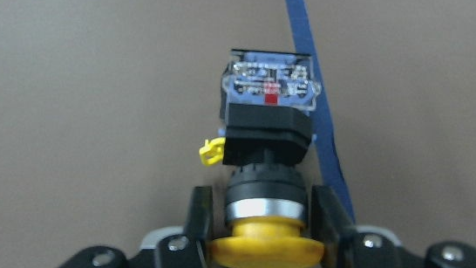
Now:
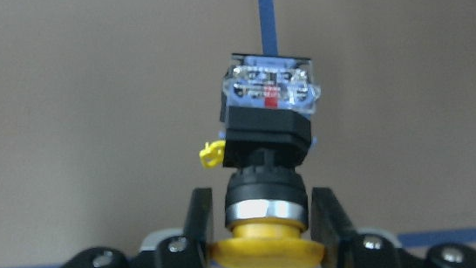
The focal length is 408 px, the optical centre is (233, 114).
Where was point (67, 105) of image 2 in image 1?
[9, 173]
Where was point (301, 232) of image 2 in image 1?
moved
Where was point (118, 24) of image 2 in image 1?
[99, 61]
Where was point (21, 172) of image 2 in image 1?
out of view
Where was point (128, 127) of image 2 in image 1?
[105, 205]
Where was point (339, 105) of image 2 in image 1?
[423, 164]
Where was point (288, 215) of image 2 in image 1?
moved
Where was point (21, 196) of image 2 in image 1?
out of view
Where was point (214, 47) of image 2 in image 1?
hidden
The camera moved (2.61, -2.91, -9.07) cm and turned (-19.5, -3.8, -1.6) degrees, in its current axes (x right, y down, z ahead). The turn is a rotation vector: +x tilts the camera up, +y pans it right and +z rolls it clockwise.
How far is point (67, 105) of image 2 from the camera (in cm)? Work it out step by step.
Same point in image 1: (9, 173)
Lens distortion: small
With the camera's turn undone = (9, 173) rotated by (19.5, 3.8, 1.6) degrees = (41, 27)
Disparity in y = 27 − 105 = -78 px
Pixels from centre = 27 − 114 = -87 px
Depth = (focal length × move down − pixels from centre × move ahead) / disparity = (408 × (-2.91) − (-87) × (-9.07)) / (-78) = (-1187.28 − 789.09) / (-78) = -1976.37 / (-78) = 25.3 cm
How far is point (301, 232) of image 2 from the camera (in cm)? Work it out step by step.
Same point in image 1: it moved, so can't triangulate
Depth by eye ≈ 13.4 cm
